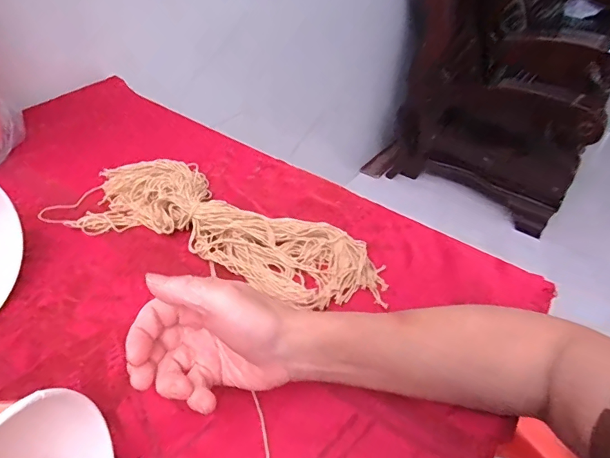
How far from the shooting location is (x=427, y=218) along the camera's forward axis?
201.8 cm

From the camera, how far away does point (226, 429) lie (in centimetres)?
34.1

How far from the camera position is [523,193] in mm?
1684

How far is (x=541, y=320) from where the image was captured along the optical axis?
34.3 cm

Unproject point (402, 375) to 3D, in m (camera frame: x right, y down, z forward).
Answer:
(0.074, 0.110, 0.328)

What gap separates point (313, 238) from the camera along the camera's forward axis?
1.609 ft

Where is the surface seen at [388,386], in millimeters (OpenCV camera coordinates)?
(64, 121, 333)

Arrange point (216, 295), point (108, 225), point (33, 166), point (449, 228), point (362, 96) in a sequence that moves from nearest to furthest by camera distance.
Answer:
point (216, 295) → point (108, 225) → point (33, 166) → point (362, 96) → point (449, 228)

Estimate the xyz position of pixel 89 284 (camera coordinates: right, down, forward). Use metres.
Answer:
(-0.220, 0.057, 0.445)

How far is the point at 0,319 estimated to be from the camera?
1.323 feet

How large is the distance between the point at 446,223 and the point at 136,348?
1.835m

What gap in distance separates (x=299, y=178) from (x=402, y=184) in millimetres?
1464

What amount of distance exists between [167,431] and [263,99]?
1.676 metres

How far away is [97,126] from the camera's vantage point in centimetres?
66.6

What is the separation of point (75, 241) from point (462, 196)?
167.1 centimetres

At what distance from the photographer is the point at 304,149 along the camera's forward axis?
198.4 centimetres

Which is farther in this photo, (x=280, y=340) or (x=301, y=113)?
(x=301, y=113)

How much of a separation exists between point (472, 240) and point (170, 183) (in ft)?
5.412

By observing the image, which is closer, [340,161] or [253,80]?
[253,80]

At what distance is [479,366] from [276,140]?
175.3 centimetres

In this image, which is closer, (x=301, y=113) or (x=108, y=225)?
(x=108, y=225)

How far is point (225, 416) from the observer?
0.348 metres

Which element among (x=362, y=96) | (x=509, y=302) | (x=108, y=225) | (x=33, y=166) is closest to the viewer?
(x=509, y=302)
